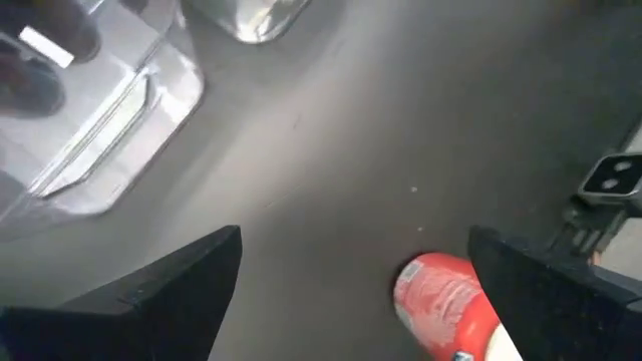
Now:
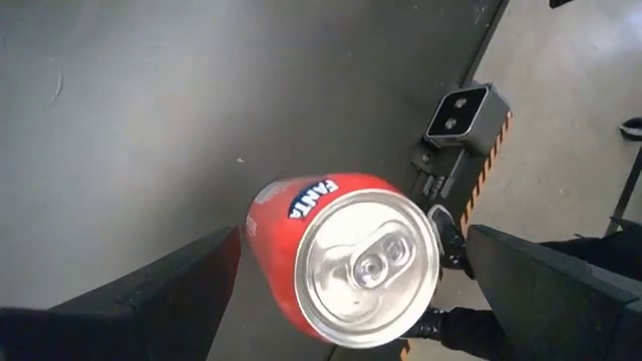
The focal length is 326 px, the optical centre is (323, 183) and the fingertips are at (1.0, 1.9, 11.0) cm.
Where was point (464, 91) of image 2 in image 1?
[629, 155]
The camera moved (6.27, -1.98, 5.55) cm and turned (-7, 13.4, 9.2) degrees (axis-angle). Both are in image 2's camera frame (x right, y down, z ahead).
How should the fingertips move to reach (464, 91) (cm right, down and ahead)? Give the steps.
Same point in image 1: (629, 155)
Lens distortion: small
Without the rotation = (629, 155) rotated by (7, -13.4, -9.2) degrees = (505, 85)
Parallax in x = 505 - 464 = 41 px
Pixels from centre = 505 - 323 = 182 px
Depth = (focal length * move right - pixels from centre * move ahead) / parallax = (326 * 6.27 - 182 * 5.55) / 41 = (2044.02 - 1010.1) / 41 = 1033.92 / 41 = 25.2 cm
Right of the camera = (x - centre x) * depth / focal length = (464 - 323) * 25.2 / 326 = 10.9 cm
Down from the camera = (y - centre y) * depth / focal length = (91 - 183) * 25.2 / 326 = -7.1 cm
From the fingertips = (right, down, depth) - fingertips = (10.9, -7.1, 25.2) - (1.0, 1.9, 11.0) = (9.9, -9.0, 14.2) cm
Between the fingers? no
